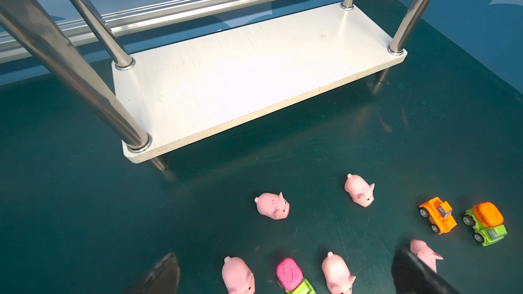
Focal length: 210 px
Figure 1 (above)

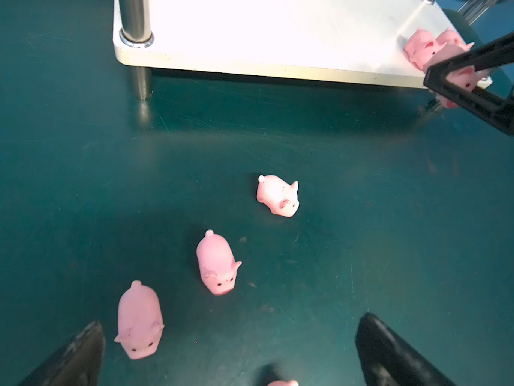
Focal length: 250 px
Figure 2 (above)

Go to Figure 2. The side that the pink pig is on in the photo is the left.
